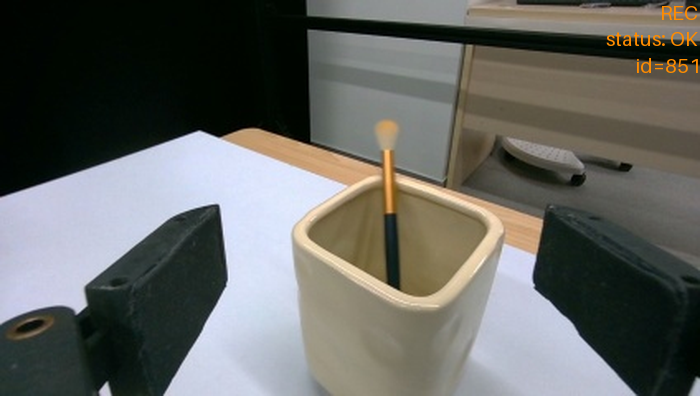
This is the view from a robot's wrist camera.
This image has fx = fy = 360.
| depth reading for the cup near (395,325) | 0.133m |
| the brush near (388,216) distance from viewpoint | 0.185m |
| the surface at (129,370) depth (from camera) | 0.062m |
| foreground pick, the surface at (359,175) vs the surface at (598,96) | the surface at (359,175) |
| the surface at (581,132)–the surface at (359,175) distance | 1.031m |
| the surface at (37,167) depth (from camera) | 1.030m |
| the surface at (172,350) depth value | 0.071m |
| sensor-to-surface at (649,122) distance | 1.039m |
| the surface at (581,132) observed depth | 1.161m |
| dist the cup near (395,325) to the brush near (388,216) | 0.065m |
